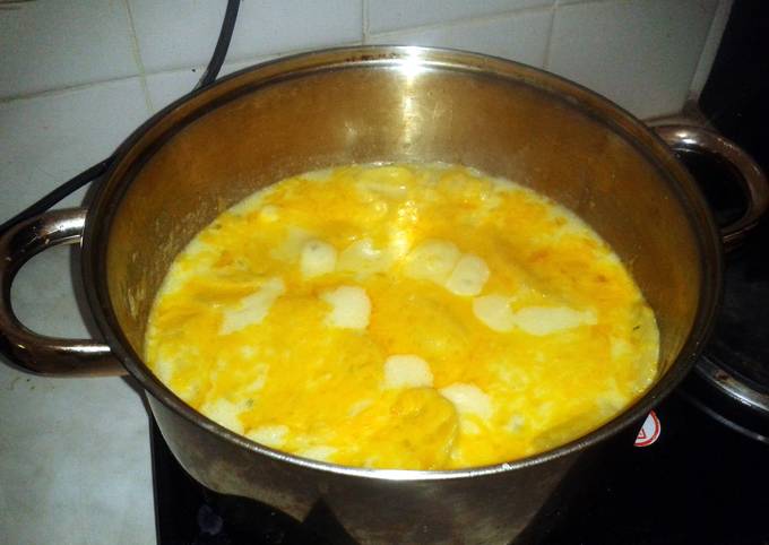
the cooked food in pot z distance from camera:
19 inches
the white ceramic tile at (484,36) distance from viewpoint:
21 inches
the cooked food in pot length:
9 inches
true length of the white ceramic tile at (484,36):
4 inches
